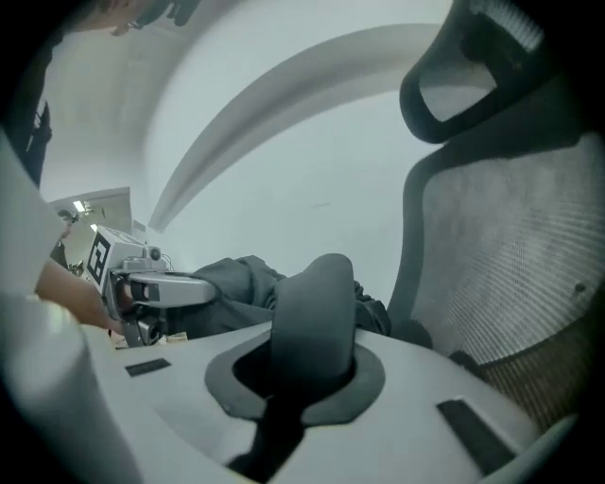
The depth of the surface at column 210, row 306 is 0.139 meters.
A string stretched from the surface at column 212, row 307 to the surface at column 258, row 241 would measure 0.521 meters.
distance from the surface at column 188, row 256 to the surface at column 210, row 306 is roughly 1.284 meters
Seen from the camera, the surface at column 212, row 307 lies at a depth of 0.139 meters.
The straight-line distance between the surface at column 181, row 157 and the surface at column 328, row 241 is 0.883 meters.
Depth comparison of the surface at column 420, row 244 and the surface at column 258, row 241: the farther is the surface at column 258, row 241.
From where the picture was taken, the surface at column 328, row 241 is about 0.504 meters away.
Relative to the camera, the surface at column 181, row 157 sits at a depth of 0.568 meters.
